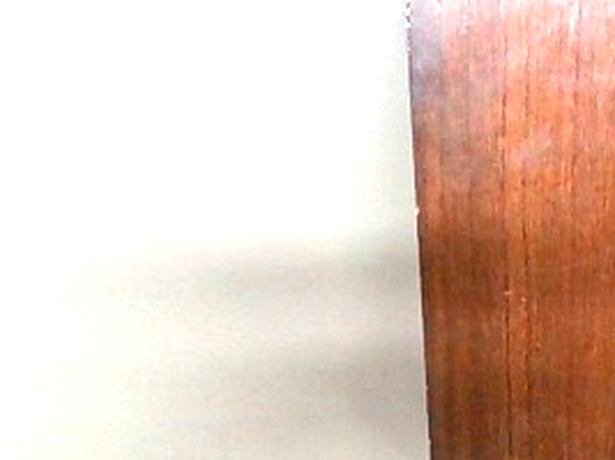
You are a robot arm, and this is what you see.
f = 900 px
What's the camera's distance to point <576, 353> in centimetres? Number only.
37.6

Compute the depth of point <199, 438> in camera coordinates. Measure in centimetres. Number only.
63.2

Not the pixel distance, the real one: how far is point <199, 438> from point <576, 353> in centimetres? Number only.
33.0

